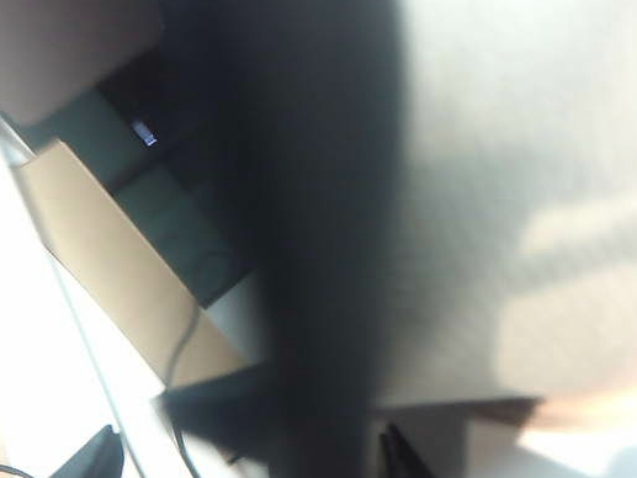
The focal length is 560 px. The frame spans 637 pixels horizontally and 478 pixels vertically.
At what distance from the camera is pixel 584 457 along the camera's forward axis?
9.0 cm

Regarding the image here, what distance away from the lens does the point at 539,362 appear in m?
0.093

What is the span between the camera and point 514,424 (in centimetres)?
9.8

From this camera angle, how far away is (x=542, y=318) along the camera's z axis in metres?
0.091

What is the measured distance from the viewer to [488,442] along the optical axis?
0.102m

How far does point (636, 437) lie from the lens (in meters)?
0.084

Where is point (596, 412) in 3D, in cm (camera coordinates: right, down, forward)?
(4.2, 2.6, 8.7)

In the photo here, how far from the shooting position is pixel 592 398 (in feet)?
0.287

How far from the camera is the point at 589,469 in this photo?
9.0 centimetres

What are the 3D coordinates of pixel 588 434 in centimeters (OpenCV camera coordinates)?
(4.2, 3.0, 8.9)

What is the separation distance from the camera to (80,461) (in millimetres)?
87
